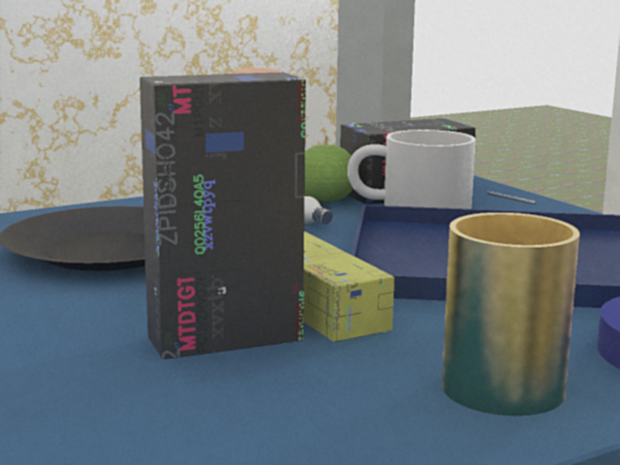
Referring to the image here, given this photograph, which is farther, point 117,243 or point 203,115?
point 117,243

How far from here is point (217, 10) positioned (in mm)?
1293

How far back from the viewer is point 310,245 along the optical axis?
0.75 metres

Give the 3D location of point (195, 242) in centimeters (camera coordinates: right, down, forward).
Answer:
(-7.0, 0.6, 62.8)

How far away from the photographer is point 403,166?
3.127 ft

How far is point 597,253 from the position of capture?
86.6 centimetres

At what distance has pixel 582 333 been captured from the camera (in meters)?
0.69

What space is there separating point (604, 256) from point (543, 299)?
32.7 centimetres

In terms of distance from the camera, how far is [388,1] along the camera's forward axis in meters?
3.67

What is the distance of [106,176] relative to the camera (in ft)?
4.16

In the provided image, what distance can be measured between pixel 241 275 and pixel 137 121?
671 mm

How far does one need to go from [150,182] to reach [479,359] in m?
0.22

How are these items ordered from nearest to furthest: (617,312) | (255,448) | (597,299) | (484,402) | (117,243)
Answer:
(255,448), (484,402), (617,312), (597,299), (117,243)

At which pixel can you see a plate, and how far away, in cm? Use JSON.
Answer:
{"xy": [81, 237], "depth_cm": 88.8}

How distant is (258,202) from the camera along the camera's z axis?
2.089ft

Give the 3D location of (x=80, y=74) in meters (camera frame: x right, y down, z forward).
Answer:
(-0.273, -0.189, 1.221)

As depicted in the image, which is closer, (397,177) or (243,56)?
(397,177)

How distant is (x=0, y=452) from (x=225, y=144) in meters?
0.22

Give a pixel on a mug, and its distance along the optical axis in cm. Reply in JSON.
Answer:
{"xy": [421, 170], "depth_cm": 94.5}
